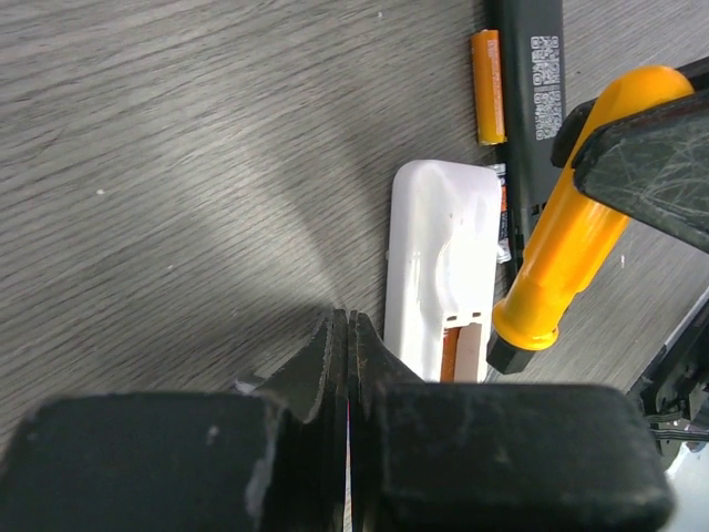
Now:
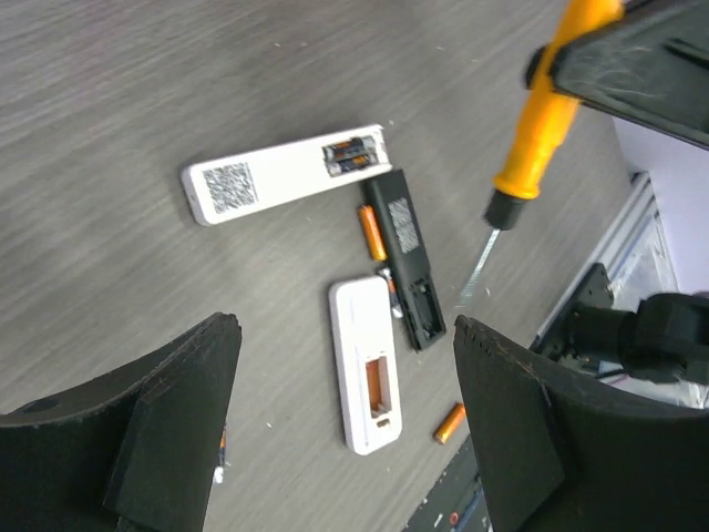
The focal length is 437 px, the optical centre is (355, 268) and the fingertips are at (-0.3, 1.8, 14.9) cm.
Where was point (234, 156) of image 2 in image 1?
out of view
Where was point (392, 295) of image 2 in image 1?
[503, 216]
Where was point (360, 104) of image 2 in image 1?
out of view
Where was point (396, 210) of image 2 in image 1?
[540, 51]
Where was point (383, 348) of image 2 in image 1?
[479, 309]
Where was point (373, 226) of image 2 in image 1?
[496, 74]
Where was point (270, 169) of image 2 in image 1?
out of view
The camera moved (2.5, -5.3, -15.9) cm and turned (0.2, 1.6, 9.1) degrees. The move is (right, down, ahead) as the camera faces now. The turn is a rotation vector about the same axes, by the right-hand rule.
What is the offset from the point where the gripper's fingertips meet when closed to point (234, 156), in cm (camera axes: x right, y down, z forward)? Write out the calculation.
Same point in image 1: out of view, so can't triangulate
Depth by eye: about 25.6 cm
Right of the camera = (x - centre x) * depth / focal length = (234 - 355) * 25.6 / 437 = -7.1 cm
Down from the camera = (y - centre y) * depth / focal length = (156 - 268) * 25.6 / 437 = -6.6 cm
From the fingertips = (right, down, depth) - fingertips = (-7.1, -6.6, 25.6) - (-0.3, 1.8, 14.9) = (-6.8, -8.4, 10.7) cm
Is that point where the fingertips would close? no
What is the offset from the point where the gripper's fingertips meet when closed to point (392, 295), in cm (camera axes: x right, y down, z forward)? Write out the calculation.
Same point in image 1: (503, 216)
Lens distortion: small
Without the rotation = (503, 216) rotated by (-0.2, -1.6, -9.1) degrees = (480, 196)
Shift in y = 196 - 295 = -99 px
Pixels from centre = 196 - 268 = -72 px
Depth = (focal length * move down - pixels from centre * move ahead) / shift = (437 * (-5.3) - (-72) * (-15.9)) / (-99) = (-2316.1 - 1144.8) / (-99) = -3460.9 / (-99) = 35.0 cm
Right of the camera = (x - centre x) * depth / focal length = (392 - 355) * 35.0 / 437 = 3.0 cm
Down from the camera = (y - centre y) * depth / focal length = (295 - 268) * 35.0 / 437 = 2.2 cm
From the fingertips = (right, down, depth) - fingertips = (3.0, 2.2, 35.0) - (-0.3, 1.8, 14.9) = (3.3, 0.4, 20.1) cm
Is that point where the fingertips would close? no
